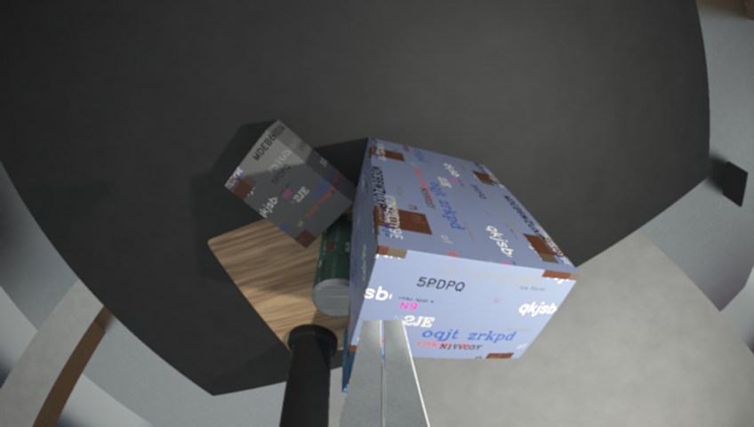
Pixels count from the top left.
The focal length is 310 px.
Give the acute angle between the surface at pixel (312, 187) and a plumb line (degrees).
Approx. 90 deg.

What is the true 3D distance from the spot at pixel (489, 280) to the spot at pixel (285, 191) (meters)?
Approx. 0.231 meters.

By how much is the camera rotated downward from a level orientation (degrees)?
Approx. 61 deg.

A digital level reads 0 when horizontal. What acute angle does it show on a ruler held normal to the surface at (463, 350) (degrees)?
Approx. 90 deg.

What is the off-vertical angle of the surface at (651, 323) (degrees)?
Approx. 0 deg.

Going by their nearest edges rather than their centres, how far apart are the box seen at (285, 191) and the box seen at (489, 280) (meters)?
Approx. 0.005 meters.

